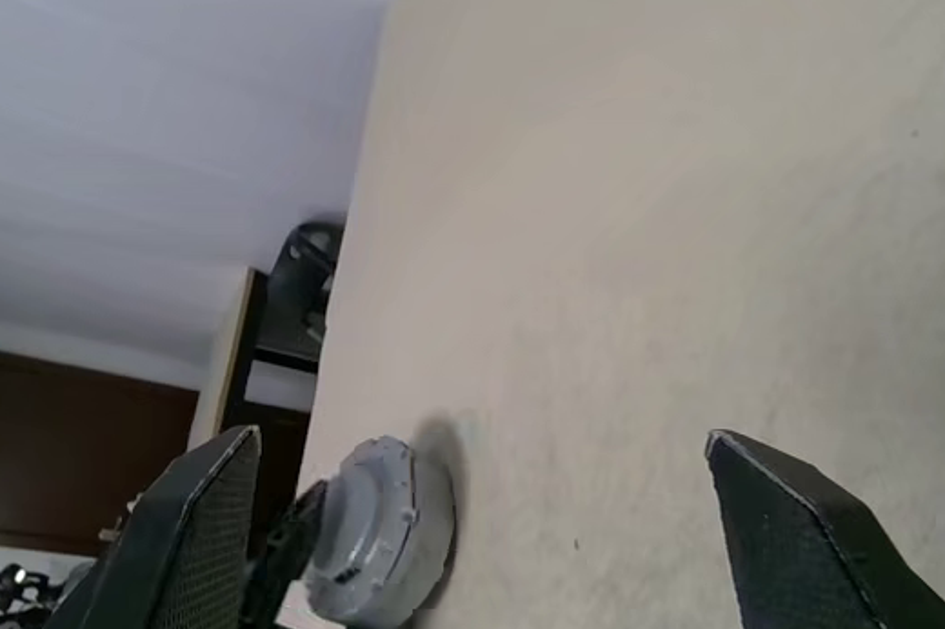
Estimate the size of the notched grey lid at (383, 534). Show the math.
Physical size ≈ 8.1 cm
Edges: (361, 625), (405, 444)
Apparent size = √((405 − 361)² + (625 − 444)²) = 186 px
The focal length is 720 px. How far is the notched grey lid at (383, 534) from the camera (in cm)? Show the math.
Distance from the camera = focal length × physical size ÷ apparent size = 720 × 8.1 ÷ 186 = 31.4 cm
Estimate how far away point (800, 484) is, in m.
0.083
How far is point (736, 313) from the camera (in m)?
0.189
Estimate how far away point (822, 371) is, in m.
0.159
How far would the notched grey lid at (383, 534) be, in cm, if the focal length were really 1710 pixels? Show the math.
Distance from the camera = focal length × physical size ÷ apparent size = 1710 × 8.1 ÷ 186 = 74.5 cm
